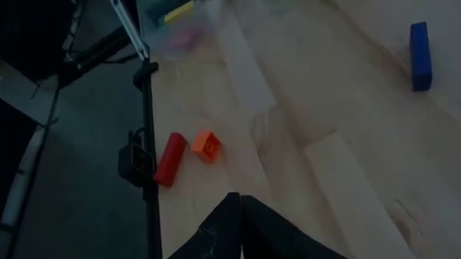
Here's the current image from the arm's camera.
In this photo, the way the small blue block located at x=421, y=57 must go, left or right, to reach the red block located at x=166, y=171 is left.
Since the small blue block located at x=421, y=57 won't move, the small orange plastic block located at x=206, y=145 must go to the right in the image to meet it.
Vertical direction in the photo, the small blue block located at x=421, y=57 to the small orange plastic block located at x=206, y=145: down.
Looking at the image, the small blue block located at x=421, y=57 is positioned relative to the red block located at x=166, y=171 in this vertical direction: up.
